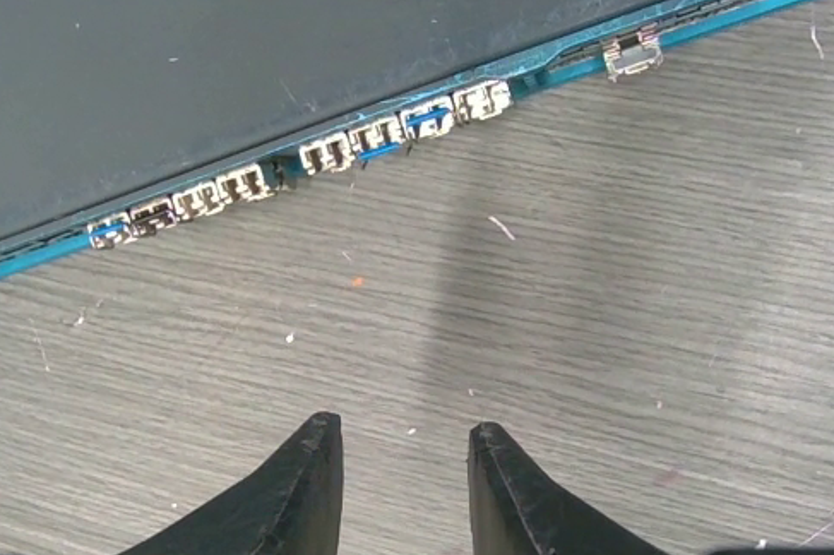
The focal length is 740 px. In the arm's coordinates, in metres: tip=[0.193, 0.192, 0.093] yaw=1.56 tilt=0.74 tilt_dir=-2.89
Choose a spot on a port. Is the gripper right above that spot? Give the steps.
Port: pixel (327, 155)
Where the gripper would land: (469, 357)
Gap right in the image ≈ -0.033 m
Gap up in the image ≈ 0.059 m
Image right, in the arm's axes = (cos(yaw), sin(yaw)) = (cos(1.56), sin(1.56)) = (0.011, 1.000)
Image up, in the arm's axes = (-sin(yaw), cos(yaw)) = (-1.000, 0.011)
Move = gap right * image right + gap up * image up = -0.033 * (0.011, 1.000) + 0.059 * (-1.000, 0.011) = (-0.059, -0.032) m
Goal = tip + move = (0.193, 0.192) + (-0.059, -0.032) = (0.134, 0.160) m
Distance to move = sqrt((-0.059)^2 + (-0.032)^2) = 0.067 m
Lined up (within 0.02 m)? 0.067 >= 0.02, so no
